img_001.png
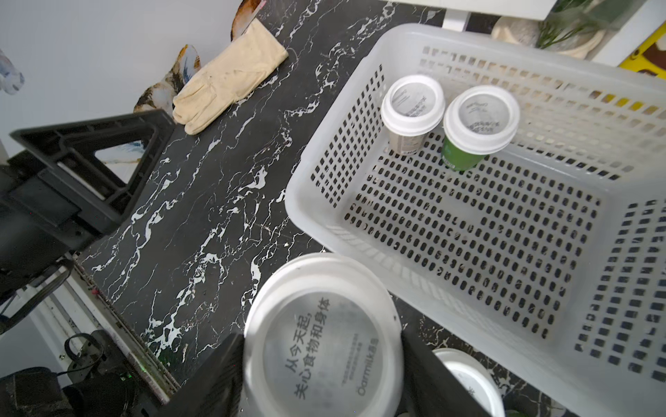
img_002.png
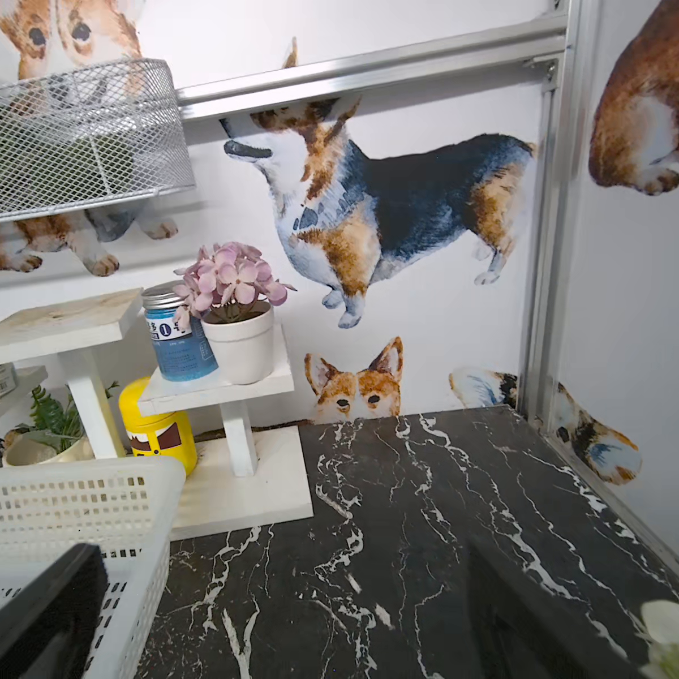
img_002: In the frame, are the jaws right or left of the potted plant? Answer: Right.
